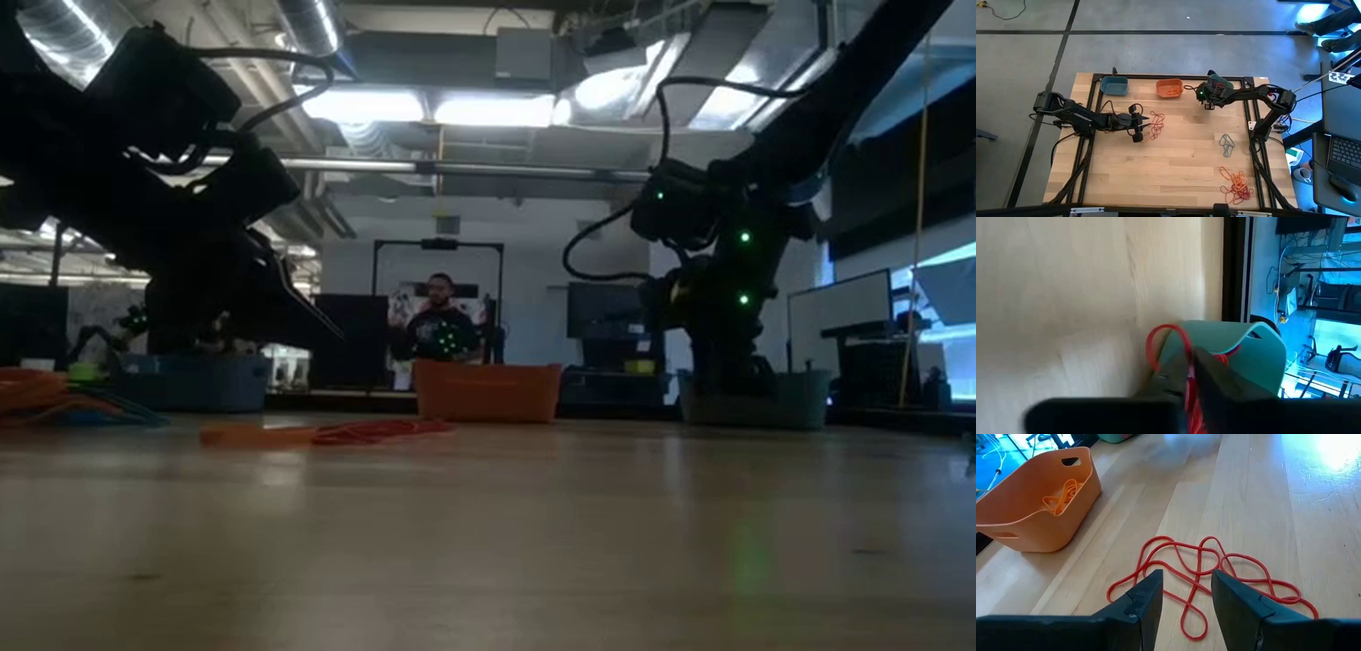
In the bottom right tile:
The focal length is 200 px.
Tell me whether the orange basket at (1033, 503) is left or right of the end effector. Left.
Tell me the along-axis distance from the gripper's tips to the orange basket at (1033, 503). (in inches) 7 inches.
